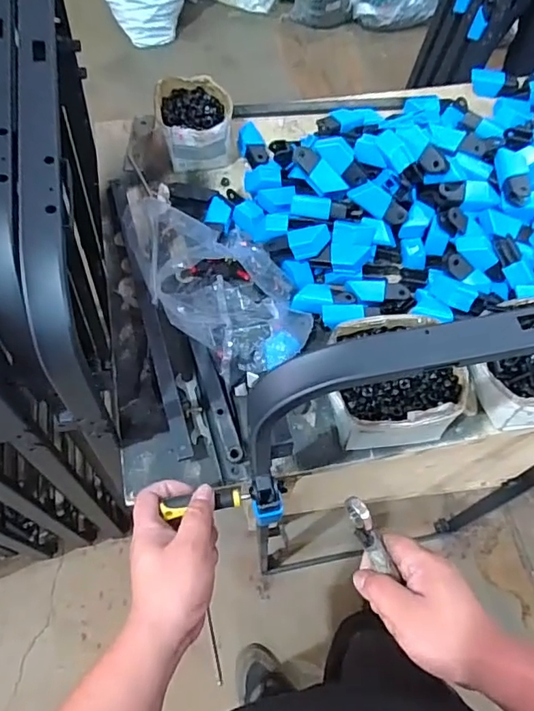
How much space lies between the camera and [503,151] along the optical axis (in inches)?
28.87

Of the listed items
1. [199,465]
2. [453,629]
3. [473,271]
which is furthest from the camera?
[473,271]

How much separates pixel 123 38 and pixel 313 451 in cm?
233.5

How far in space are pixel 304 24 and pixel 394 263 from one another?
6.880 ft

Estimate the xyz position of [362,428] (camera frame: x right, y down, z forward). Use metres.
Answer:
(0.106, 0.082, 0.577)

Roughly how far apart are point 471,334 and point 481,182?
47.0 centimetres

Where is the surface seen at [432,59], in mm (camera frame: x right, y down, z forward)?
(347, -621, 1083)

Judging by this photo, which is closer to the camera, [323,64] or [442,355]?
[442,355]

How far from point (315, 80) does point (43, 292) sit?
7.481 ft

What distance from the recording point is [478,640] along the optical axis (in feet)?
1.247

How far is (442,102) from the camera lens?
34.87 inches

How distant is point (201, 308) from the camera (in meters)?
0.675

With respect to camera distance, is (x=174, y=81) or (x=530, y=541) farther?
(x=530, y=541)

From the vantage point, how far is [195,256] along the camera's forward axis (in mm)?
689

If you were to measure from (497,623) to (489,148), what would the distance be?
106.4 cm

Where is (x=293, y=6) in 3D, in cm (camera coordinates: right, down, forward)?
(12.0, -159.5, 236.1)

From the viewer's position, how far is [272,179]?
0.744 m

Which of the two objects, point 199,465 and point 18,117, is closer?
point 18,117

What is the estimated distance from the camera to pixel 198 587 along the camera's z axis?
41.3cm

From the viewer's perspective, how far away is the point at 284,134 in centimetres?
86.4

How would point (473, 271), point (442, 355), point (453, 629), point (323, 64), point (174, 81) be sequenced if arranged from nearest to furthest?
point (442, 355), point (453, 629), point (473, 271), point (174, 81), point (323, 64)

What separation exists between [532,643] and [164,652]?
1.159 metres

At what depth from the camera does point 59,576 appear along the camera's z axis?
4.002 ft
